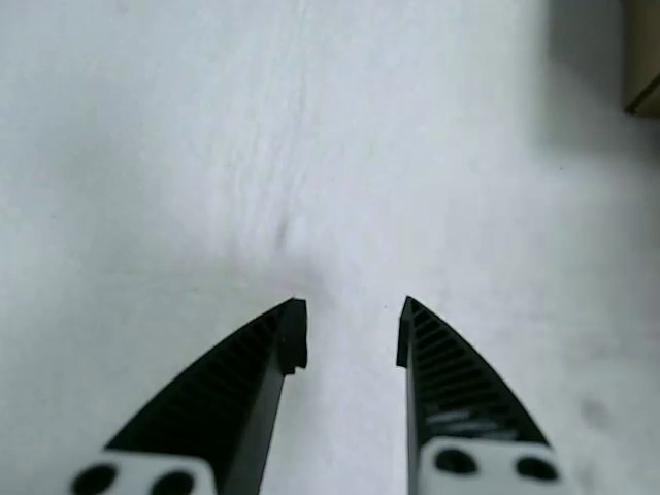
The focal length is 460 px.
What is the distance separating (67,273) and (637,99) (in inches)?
8.80

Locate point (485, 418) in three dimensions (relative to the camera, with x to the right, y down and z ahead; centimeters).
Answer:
(2.9, 3.2, 8.7)

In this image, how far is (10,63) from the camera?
0.21 metres

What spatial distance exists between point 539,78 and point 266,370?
6.23 inches

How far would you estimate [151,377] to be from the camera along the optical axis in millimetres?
169

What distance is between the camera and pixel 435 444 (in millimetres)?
76

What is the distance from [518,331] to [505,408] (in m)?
0.08

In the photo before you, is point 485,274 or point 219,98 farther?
point 219,98

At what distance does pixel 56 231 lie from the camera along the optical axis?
0.618 ft

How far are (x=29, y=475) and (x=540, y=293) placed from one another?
0.19 m

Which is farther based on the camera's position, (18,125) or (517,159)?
(18,125)

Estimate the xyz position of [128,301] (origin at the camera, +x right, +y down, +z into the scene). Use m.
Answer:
(-0.077, 0.020, 0.178)

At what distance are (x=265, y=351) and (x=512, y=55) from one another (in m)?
0.16

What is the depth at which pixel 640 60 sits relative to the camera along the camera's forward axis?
16.5cm

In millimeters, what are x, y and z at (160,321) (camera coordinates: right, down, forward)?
(-63, 27, 174)

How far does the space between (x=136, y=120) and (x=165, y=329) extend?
3.58 inches

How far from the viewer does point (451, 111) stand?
18.6cm

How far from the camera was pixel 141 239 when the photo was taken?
18.4 cm

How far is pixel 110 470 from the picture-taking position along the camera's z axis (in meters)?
0.07

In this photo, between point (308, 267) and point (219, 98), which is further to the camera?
point (219, 98)

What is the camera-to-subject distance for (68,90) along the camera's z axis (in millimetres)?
206
